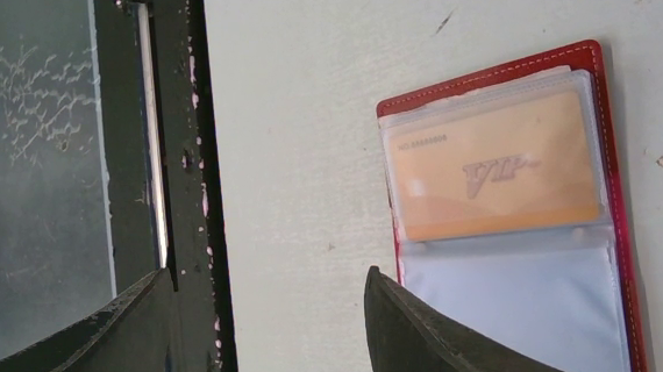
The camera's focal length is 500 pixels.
Starting from the centre of the picture, which direction leads toward the gold card at (x=491, y=169), right or left? Return JSON.
Answer: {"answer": "right"}
Sharing only one half of the picture, right or left, which half would mostly show the gold card at (x=491, y=169)? Return JSON.
Answer: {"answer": "right"}
